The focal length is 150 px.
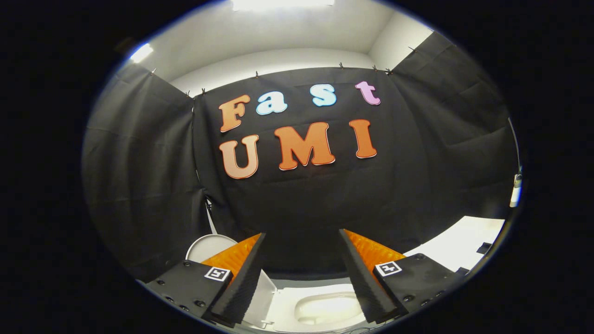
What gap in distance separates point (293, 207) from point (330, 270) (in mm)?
775

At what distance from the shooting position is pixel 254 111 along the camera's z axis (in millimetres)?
1113

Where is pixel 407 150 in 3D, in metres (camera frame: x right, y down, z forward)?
(0.826, -0.202, 0.966)

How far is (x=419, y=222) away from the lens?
0.908 metres

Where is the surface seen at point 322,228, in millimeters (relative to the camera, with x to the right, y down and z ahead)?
(152, 464, 1040)

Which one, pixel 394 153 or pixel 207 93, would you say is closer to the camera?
pixel 394 153

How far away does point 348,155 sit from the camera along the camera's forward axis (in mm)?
1027

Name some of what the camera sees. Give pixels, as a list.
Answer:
- lit light panel (283,3)
- glossy white toilet bowl (325,308)

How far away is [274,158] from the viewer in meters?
1.064

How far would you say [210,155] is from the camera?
1147 mm

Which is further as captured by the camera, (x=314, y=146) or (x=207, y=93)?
(x=207, y=93)

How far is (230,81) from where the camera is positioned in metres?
1.239

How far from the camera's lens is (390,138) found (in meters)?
1.010

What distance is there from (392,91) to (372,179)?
0.977 m

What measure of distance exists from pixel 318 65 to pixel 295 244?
1.984m

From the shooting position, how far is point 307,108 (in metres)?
1.079

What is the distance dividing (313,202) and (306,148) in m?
0.427
